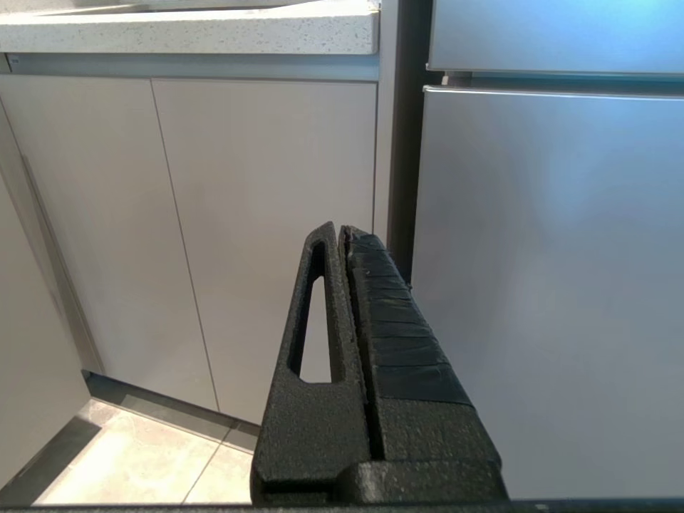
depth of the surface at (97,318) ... 36 inches.
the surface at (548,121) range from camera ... 16 inches.
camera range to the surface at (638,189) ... 16 inches.
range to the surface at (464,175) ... 19 inches.
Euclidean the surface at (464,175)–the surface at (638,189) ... 6 inches.
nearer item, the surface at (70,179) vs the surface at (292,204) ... The surface at (292,204).
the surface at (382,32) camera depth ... 20 inches.
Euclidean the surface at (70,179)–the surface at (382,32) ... 22 inches.
